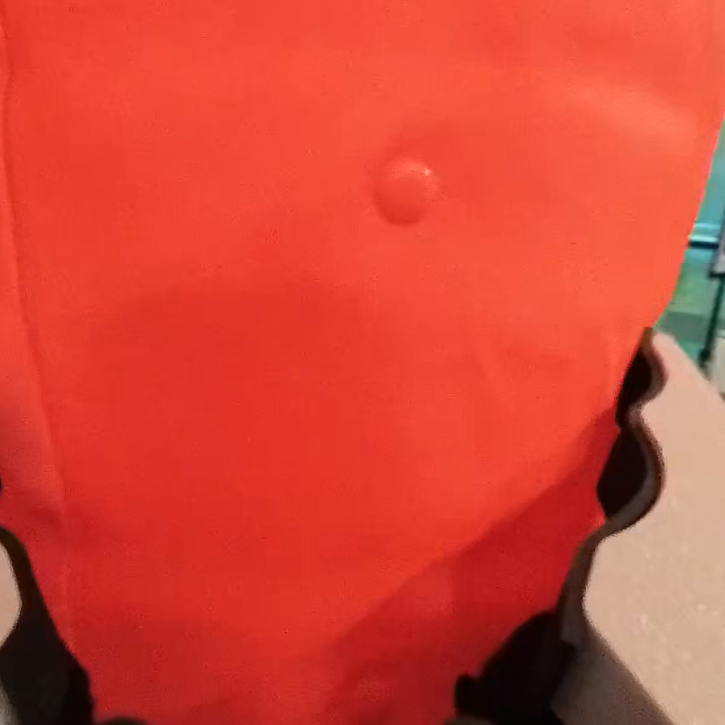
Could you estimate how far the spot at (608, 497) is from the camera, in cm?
10.6 cm
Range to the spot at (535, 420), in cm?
10.6 cm
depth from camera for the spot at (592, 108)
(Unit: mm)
93 mm
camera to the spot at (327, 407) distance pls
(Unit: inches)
3.9 in
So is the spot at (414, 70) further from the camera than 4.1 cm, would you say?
yes
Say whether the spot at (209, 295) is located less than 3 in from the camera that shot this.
no
